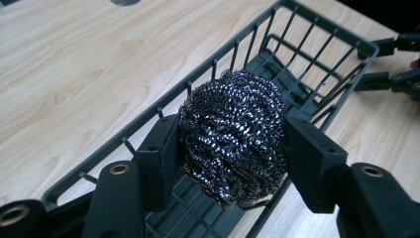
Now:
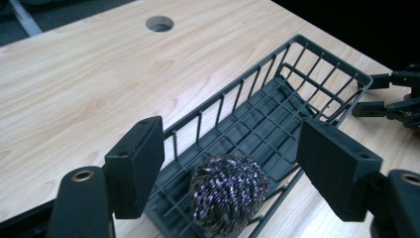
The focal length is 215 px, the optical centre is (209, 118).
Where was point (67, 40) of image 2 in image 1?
[14, 22]
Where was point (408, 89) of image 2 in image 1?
[415, 54]
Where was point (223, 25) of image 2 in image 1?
out of view
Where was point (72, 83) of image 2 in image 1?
[24, 76]
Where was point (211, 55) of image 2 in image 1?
[188, 29]
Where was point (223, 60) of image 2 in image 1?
[202, 35]
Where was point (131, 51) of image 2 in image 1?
[93, 31]
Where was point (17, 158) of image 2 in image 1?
out of view
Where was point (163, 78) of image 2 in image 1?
[133, 62]
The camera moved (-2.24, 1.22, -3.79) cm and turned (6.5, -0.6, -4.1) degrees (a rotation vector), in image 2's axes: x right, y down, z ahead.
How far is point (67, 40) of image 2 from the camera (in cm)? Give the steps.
Same point in image 1: (14, 22)
Lens distortion: small
Corrected for the turn = (14, 22) rotated by (-6.5, 0.6, 4.1) degrees = (33, 38)
Shift in x = 33 - 67 = -34 px
Pixels from centre = 33 - 209 = -176 px
Depth = (focal length * move right - pixels from centre * move ahead) / shift = (215 * (-2.24) - (-176) * (-3.79)) / (-34) = (-481.6 - 667.04) / (-34) = -1148.64 / (-34) = 33.8 cm
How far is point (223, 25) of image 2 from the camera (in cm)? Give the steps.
Same point in image 1: out of view, so can't triangulate
Estimated depth: about 40.1 cm
